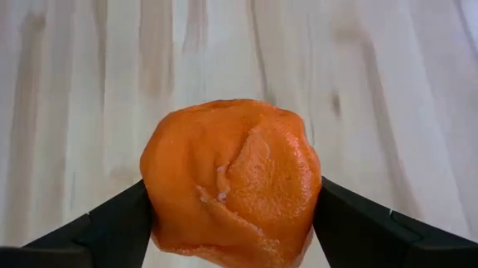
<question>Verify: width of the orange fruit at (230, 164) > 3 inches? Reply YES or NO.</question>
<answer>NO</answer>
